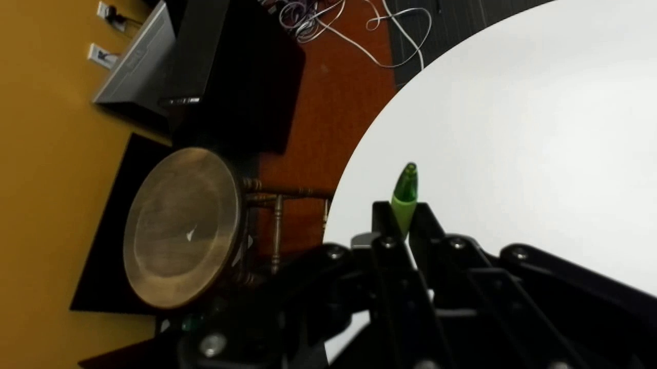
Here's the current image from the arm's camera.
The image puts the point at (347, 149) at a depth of 1.33m.
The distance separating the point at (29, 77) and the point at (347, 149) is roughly 1.13m.
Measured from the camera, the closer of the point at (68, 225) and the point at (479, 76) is the point at (479, 76).
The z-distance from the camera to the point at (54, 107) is 1.34m.
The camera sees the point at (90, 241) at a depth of 1.32m.
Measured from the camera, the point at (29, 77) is 1.30m away.
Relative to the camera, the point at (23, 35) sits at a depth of 1.32m.
